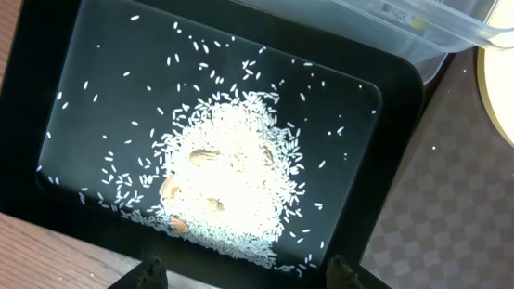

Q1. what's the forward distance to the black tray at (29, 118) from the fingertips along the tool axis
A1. Estimated 0.149 m.

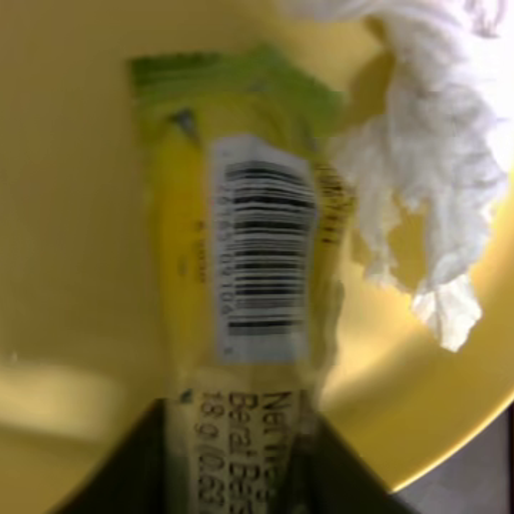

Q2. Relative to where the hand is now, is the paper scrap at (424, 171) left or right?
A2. Confirmed: right.

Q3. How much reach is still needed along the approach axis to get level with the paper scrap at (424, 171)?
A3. That'd be 0.013 m.

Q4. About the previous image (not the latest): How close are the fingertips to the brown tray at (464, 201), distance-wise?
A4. Distance is 0.229 m.

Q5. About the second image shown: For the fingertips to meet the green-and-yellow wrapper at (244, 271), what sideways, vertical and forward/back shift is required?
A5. 0.004 m to the right, 0.040 m up and 0.010 m back in the gripper frame.

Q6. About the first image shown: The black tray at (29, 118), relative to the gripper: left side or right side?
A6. The answer is left.

